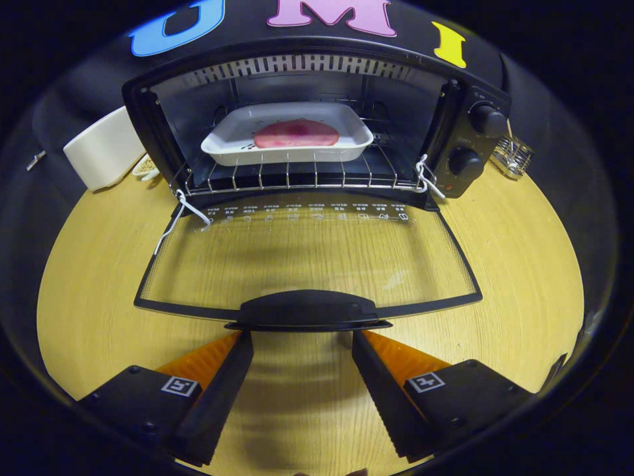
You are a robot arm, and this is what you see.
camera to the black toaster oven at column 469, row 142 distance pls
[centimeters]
The camera is 14.5 centimeters from the black toaster oven at column 469, row 142.
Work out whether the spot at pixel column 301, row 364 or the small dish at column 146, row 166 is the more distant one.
The small dish at column 146, row 166.
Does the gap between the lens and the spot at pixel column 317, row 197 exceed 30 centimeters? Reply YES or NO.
NO
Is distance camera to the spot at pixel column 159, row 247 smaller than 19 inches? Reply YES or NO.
YES
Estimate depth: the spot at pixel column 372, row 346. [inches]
4.6 inches from the camera.
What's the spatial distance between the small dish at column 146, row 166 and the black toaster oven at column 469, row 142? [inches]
About 18.4 inches.
